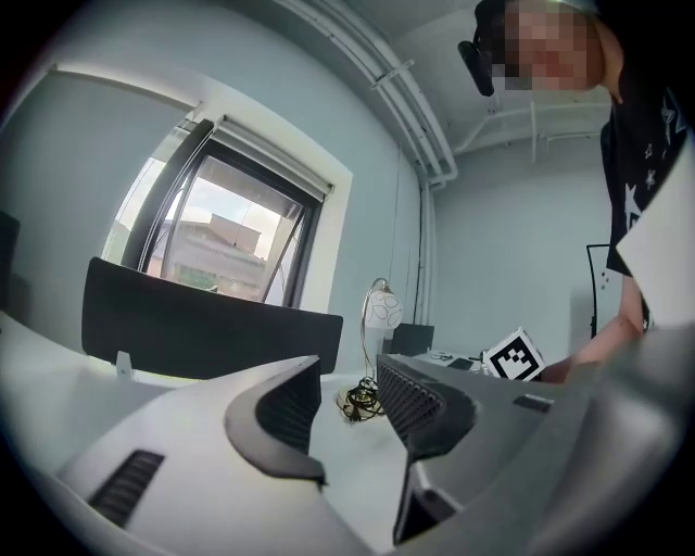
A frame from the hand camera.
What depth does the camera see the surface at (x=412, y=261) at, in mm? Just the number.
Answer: 1382
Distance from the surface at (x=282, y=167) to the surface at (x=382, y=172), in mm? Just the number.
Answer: 721
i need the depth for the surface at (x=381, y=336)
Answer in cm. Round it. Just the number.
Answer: 100
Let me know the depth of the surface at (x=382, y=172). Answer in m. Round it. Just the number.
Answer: 1.08
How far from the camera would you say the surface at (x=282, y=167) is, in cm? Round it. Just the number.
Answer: 73
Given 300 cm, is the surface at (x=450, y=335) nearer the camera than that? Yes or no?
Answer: yes
